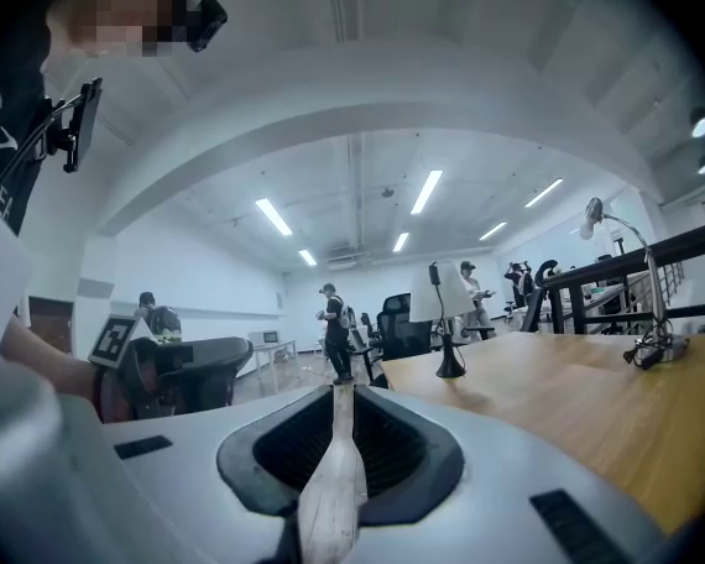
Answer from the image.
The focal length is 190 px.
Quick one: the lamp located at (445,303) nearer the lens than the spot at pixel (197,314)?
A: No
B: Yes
B: Yes

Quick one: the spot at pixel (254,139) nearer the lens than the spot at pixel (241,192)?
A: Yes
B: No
A: Yes

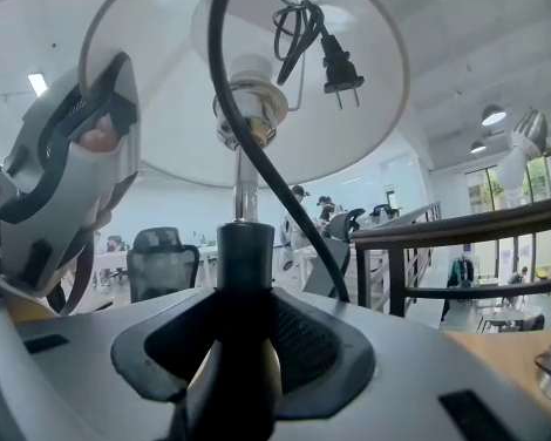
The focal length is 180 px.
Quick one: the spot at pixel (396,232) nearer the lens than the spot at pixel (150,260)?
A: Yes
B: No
A: Yes

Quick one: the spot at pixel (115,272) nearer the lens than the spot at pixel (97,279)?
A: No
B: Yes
A: No

